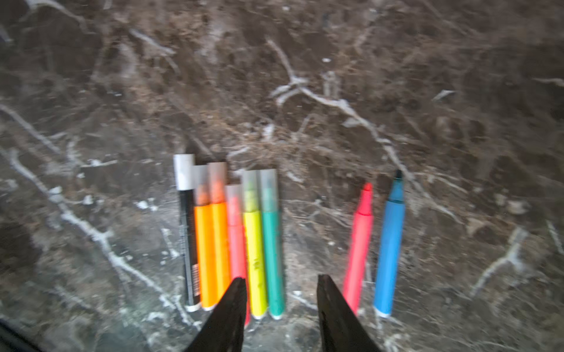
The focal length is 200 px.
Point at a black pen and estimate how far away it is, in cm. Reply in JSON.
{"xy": [183, 159], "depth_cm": 18.1}
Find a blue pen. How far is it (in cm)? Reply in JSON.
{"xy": [390, 238], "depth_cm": 16.8}
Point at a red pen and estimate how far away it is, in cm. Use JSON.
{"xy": [363, 219], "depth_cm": 16.8}
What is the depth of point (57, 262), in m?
0.22
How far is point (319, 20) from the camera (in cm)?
17.1
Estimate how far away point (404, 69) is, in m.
0.17
